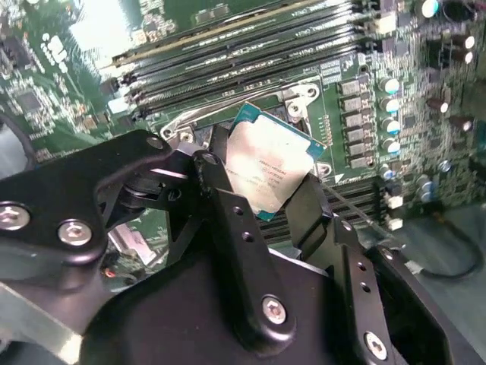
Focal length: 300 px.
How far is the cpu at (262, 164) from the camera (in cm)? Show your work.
Real size ≈ 4.1 cm
Endpoints: (227, 143), (298, 185)
Size in pixels = sqrt((298 - 227)^2 + (185 - 143)^2) = 82 px
Depth = focal length * real size / size in pixels = 300 * 4.1 / 82 = 15.0 cm
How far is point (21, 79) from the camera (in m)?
0.178
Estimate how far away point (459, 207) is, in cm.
22.9
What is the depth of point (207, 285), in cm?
6.9
